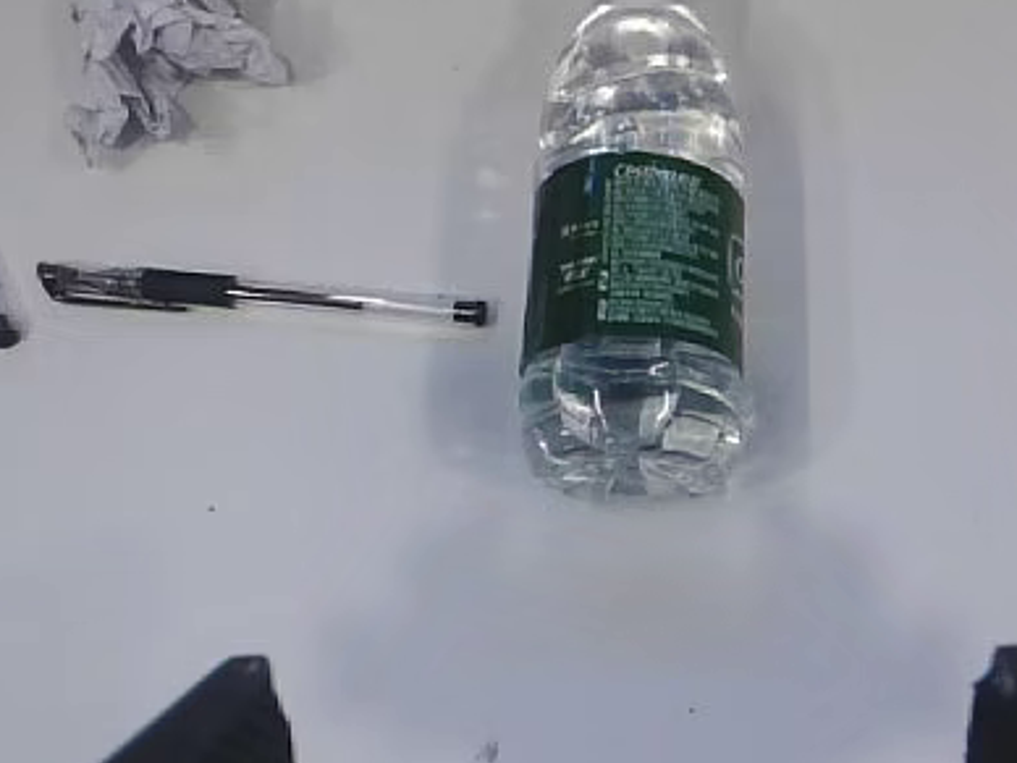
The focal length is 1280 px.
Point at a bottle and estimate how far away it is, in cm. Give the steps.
Pixel: (635, 397)
Edge pixels: (535, 205), (742, 199)
Size in the image = √((742 − 535)² + (205 − 199)²) = 207 px
Physical size ≈ 5.7 cm
Depth = focal length × physical size ÷ size in the image = 1280 × 5.7 ÷ 207 = 35.2 cm
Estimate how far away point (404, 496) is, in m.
0.383
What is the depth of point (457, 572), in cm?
37.2
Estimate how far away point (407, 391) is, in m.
0.394
